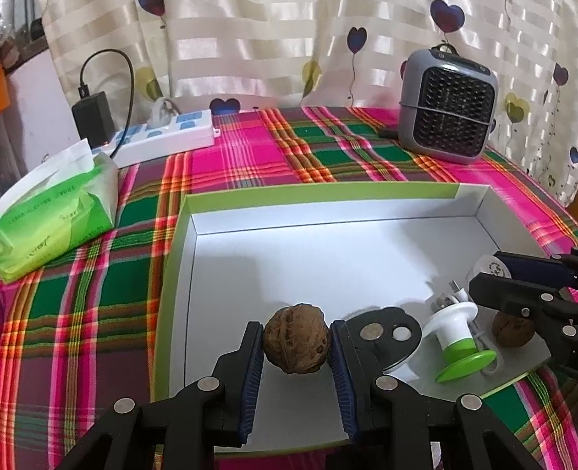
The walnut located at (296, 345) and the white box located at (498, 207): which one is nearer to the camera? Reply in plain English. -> The walnut is closest.
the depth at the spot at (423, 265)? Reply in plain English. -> Around 17.6 centimeters.
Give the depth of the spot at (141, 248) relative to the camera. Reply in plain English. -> It's about 18.8 centimeters away.
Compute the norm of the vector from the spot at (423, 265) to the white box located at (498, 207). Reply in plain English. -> Roughly 9.3 centimeters in a straight line.
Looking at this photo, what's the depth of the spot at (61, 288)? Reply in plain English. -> Its depth is about 15.9 centimeters.
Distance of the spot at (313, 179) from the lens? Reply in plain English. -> About 25.4 centimeters from the camera.
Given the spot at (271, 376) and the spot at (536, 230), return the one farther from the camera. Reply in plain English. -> The spot at (536, 230) lies farther out.
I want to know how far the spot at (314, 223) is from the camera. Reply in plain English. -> About 20.2 centimeters from the camera.
